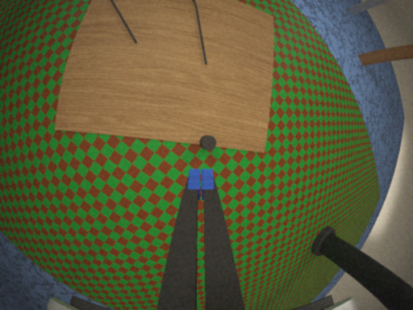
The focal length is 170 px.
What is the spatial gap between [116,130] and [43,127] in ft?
0.398

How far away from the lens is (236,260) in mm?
282

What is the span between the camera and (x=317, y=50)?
0.892 feet

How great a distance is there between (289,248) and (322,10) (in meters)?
2.225

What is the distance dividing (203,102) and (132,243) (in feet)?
0.761

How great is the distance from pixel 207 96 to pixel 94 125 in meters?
0.154

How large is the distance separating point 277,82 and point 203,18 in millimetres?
158

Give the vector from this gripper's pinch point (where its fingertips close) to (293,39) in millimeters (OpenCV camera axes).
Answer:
(175, -240, 108)

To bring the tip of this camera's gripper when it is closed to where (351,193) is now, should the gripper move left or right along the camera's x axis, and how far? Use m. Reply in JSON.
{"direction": "right", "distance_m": 0.448}

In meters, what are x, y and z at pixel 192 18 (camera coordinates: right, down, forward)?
(-0.021, -0.201, 0.198)

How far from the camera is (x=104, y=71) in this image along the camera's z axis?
17.8cm

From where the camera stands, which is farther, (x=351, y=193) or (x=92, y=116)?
(x=351, y=193)

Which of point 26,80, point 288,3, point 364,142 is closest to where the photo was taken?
point 26,80

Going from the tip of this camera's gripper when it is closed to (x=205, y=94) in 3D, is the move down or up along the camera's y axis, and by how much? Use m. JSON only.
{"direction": "up", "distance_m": 0.097}

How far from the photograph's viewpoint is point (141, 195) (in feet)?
0.712

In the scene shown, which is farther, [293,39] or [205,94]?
[293,39]

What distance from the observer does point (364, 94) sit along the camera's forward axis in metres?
1.415

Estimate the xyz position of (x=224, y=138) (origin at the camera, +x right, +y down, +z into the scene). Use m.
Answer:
(0.025, -0.023, 0.238)

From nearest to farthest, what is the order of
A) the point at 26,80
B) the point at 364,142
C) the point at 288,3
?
the point at 26,80, the point at 288,3, the point at 364,142

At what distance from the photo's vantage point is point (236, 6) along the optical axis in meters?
0.211

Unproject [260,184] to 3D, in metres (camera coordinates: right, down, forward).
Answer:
(0.087, 0.048, 0.268)

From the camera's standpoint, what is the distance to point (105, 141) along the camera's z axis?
194mm

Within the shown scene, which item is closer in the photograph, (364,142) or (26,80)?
(26,80)

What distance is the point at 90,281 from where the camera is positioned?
0.206 m

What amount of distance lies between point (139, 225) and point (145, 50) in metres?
0.242

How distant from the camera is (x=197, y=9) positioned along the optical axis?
193mm

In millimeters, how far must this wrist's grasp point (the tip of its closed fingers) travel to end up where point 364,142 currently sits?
546
